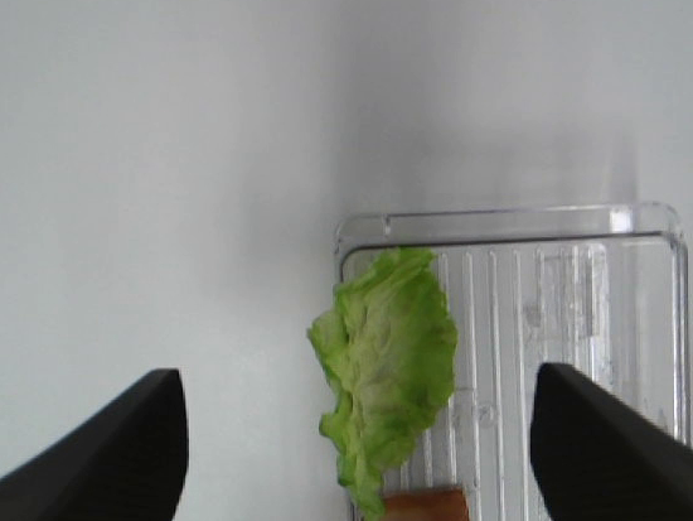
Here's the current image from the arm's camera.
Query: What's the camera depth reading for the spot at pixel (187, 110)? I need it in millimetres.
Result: Roughly 272 mm from the viewpoint.
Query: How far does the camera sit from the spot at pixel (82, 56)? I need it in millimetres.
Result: Roughly 268 mm from the viewpoint.
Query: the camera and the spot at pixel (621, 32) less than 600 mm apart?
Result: Yes
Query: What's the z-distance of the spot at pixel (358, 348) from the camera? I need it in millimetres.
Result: The spot at pixel (358, 348) sits about 238 mm away.
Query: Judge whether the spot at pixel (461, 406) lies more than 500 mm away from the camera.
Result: No
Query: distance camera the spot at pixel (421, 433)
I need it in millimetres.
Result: The depth is 288 mm.
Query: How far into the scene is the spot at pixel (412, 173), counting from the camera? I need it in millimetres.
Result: It's roughly 281 mm from the lens.
